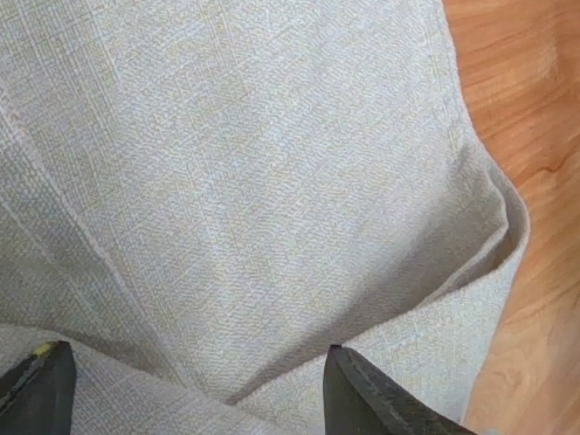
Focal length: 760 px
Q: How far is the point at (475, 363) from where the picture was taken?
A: 252mm
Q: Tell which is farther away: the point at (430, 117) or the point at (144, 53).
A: The point at (430, 117)
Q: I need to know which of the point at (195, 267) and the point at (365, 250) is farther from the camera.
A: The point at (365, 250)
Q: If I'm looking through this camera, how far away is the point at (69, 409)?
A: 143mm
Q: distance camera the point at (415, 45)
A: 243mm
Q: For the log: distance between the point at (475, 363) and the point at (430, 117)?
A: 80mm
